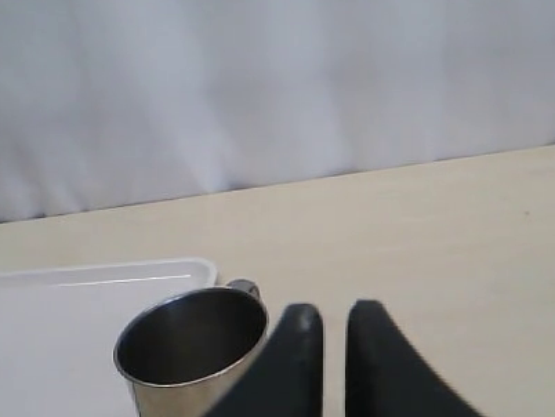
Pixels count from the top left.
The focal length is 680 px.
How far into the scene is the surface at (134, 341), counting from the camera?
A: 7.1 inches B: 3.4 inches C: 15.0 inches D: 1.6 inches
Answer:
C
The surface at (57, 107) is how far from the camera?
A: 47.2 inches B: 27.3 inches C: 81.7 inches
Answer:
B
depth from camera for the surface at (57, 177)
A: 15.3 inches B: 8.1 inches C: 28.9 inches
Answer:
C
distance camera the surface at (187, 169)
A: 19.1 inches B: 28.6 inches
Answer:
B
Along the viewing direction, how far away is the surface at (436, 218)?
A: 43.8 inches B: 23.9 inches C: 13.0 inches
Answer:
B
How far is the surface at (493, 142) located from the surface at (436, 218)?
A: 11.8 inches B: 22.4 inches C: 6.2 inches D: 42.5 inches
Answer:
C
